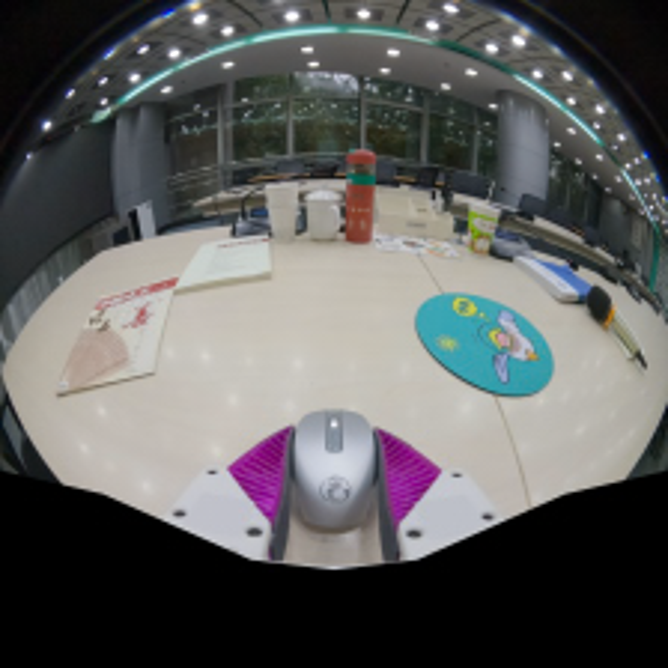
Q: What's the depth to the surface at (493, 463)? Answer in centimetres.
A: From the viewpoint of this photo, the surface at (493, 463) is 17.3cm away.
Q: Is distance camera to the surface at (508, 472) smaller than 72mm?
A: no
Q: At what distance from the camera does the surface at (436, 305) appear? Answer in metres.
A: In this image, the depth of the surface at (436, 305) is roughly 0.366m.
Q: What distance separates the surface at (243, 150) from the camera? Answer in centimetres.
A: The z-distance from the camera to the surface at (243, 150) is 400.8cm.
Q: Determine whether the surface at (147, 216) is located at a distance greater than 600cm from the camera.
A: no
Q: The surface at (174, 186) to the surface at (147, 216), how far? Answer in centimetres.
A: distance from the surface at (174, 186) to the surface at (147, 216) is roughly 144.9cm
